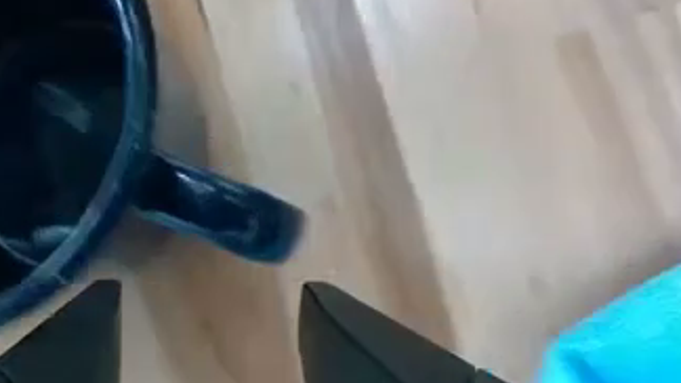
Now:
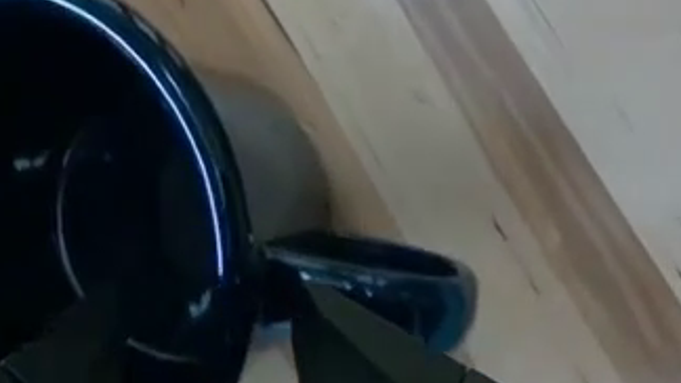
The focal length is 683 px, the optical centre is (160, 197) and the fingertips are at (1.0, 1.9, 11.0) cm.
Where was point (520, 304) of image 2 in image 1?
[330, 257]
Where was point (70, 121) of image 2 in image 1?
[5, 27]
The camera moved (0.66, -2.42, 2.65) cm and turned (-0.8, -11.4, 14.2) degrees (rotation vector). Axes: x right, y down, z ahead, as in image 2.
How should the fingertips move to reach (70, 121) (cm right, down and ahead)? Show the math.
In image 1: (5, 27)
Lens distortion: small
Corrected for the turn = (5, 27) rotated by (0.8, 11.4, -14.2) degrees = (105, 48)
Disparity in y = 48 - 121 = -73 px
Pixels from centre = 48 - 197 = -149 px
Depth = (focal length × move down - pixels from centre × move ahead) / disparity = (683 × (-2.42) - (-149) × 2.65) / (-73) = (-1652.86 - (-394.85)) / (-73) = -1258.01 / (-73) = 17.2 cm
Right of the camera = (x - centre x) × depth / focal length = (70 - 160) × 17.2 / 683 = -2.3 cm
Down from the camera = (y - centre y) × depth / focal length = (121 - 197) × 17.2 / 683 = -1.9 cm
Offset = (right, down, depth) - fingertips = (-2.3, -1.9, 17.2) - (1.0, 1.9, 11.0) = (-3.3, -3.8, 6.2) cm
Would the fingertips close on that exact spot? no
